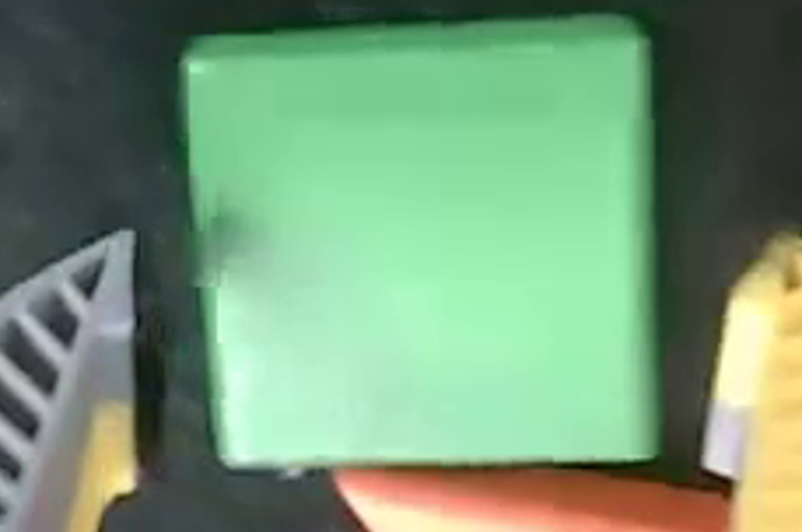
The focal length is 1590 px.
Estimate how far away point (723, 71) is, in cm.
12.7
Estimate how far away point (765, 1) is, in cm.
12.5
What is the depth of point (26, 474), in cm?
10.0
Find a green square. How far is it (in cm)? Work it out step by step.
Location: (425, 201)
Edge pixels: (201, 249), (649, 238)
Apparent size = sqrt((649 - 201)**2 + (249 - 238)**2) = 448 px
Real size ~ 3.4 cm
Depth = focal length * real size / apparent size = 1590 * 3.4 / 448 = 12.1 cm
